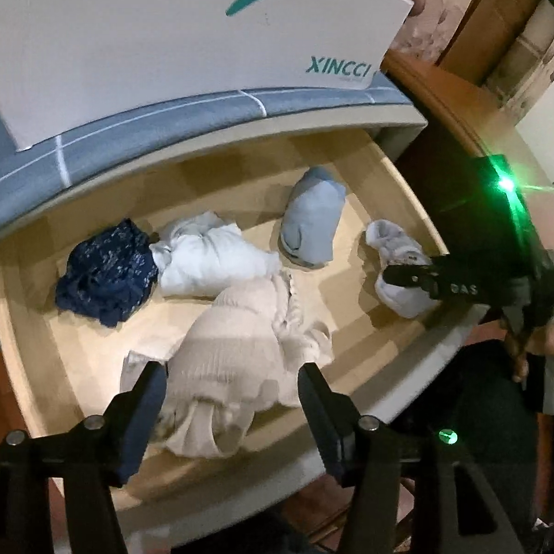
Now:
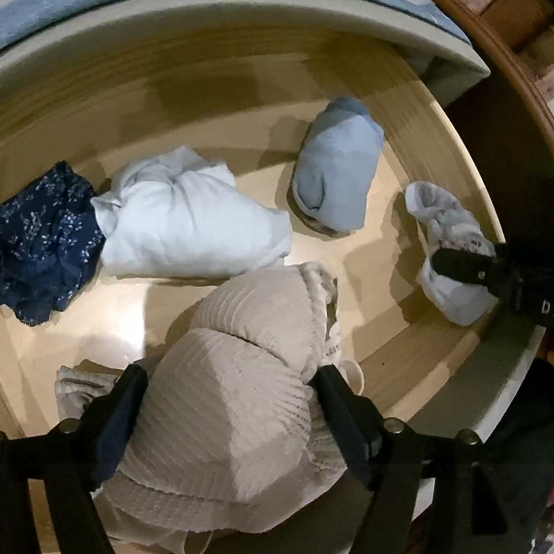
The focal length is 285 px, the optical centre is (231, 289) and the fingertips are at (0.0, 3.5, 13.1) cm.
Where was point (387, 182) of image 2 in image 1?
[353, 225]
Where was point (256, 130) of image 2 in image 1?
[255, 196]
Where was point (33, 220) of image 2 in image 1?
[110, 256]
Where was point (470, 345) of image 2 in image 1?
[415, 330]
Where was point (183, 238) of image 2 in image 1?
[213, 269]
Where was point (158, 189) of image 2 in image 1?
[195, 239]
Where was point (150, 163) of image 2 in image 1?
[188, 222]
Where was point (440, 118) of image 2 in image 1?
[389, 170]
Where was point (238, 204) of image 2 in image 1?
[245, 248]
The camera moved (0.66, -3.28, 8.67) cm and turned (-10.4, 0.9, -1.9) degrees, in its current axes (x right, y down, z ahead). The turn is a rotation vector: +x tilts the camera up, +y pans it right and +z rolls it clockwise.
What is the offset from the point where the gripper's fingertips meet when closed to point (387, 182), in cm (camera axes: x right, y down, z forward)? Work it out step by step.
In image 1: (353, 225)
Lens distortion: too large to triangulate
Depth by eye ≈ 22.0 cm
Right of the camera ≈ 14.4 cm
Down from the camera ≈ -9.9 cm
From the fingertips = (right, down, depth) - fingertips = (14.4, -9.9, 22.0) - (0.0, 3.5, 13.1) = (14.4, -13.4, 8.9) cm
Would closing now pinch that exact spot? no
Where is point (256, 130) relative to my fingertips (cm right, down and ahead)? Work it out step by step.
In image 1: (255, 196)
Lens distortion: too large to triangulate
Depth by eye ≈ 20.0 cm
Right of the camera ≈ 2.0 cm
Down from the camera ≈ -12.6 cm
From the fingertips = (right, down, depth) - fingertips = (2.0, -12.6, 20.0) - (0.0, 3.5, 13.1) = (2.0, -16.1, 6.9) cm
Would closing now pinch that exact spot? no
